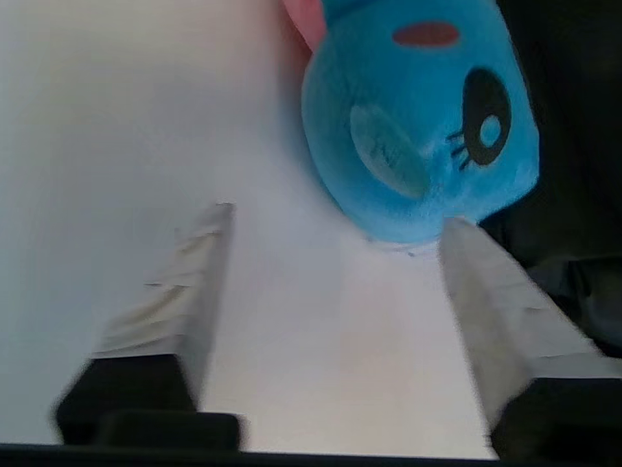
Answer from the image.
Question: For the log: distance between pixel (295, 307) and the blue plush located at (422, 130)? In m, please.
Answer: About 0.093m apart.

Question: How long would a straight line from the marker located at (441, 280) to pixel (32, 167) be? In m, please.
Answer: I don't see a marker.

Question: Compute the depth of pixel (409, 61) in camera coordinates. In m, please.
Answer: About 0.158m.

